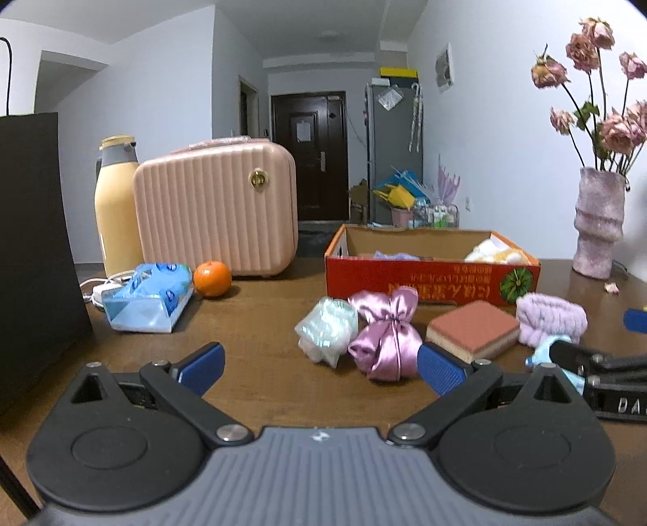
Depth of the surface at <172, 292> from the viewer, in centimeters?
38 centimetres
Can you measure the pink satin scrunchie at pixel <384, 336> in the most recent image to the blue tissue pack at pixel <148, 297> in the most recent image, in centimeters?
29 centimetres
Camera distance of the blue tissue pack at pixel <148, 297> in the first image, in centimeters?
35 centimetres
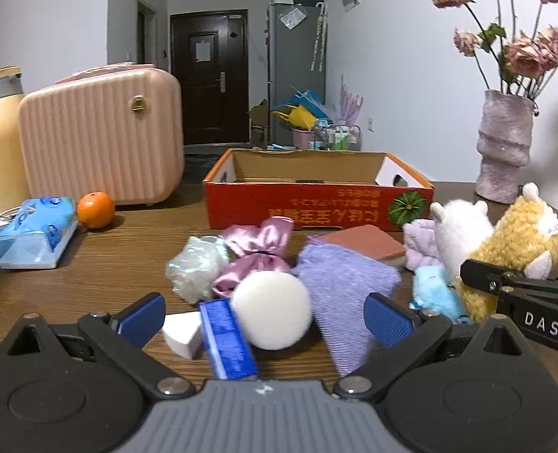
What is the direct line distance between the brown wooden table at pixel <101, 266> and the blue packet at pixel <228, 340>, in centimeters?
25 centimetres
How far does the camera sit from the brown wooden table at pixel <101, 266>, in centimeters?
35 centimetres
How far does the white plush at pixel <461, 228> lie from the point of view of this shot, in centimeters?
21 centimetres
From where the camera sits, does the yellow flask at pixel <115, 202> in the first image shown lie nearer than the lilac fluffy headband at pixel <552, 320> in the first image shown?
Nope
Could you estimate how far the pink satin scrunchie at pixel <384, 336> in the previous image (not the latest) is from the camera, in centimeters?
28 centimetres
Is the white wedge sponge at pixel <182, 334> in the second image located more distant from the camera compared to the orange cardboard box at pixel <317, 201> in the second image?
Nope
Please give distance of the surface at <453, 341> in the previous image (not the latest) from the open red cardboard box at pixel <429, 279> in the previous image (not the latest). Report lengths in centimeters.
13 centimetres
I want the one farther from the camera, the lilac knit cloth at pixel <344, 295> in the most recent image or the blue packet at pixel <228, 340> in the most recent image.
The lilac knit cloth
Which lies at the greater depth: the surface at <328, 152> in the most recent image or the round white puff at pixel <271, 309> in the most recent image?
The surface at <328, 152> in the most recent image
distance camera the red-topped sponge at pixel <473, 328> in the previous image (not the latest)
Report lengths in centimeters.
30 centimetres
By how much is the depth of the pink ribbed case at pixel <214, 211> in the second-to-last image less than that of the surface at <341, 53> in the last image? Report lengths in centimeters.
178 centimetres
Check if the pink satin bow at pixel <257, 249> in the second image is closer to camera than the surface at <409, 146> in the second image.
Yep
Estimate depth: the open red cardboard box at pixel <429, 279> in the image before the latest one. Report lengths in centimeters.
41 centimetres
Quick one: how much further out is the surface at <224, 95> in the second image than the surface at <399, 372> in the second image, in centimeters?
436 centimetres
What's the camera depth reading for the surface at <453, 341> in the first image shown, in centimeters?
29 centimetres
